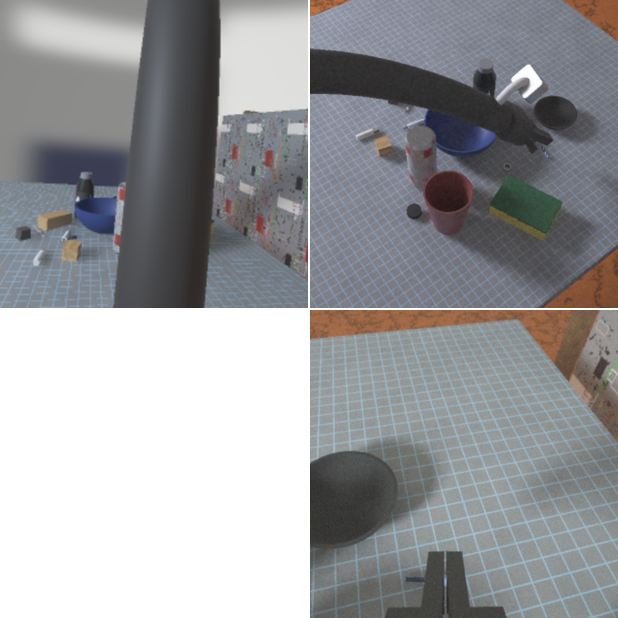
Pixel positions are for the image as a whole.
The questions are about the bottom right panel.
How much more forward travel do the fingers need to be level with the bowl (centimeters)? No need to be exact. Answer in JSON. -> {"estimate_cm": 9}
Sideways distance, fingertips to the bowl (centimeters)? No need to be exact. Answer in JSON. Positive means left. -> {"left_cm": 9}
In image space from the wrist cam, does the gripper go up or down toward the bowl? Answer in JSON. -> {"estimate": "up"}
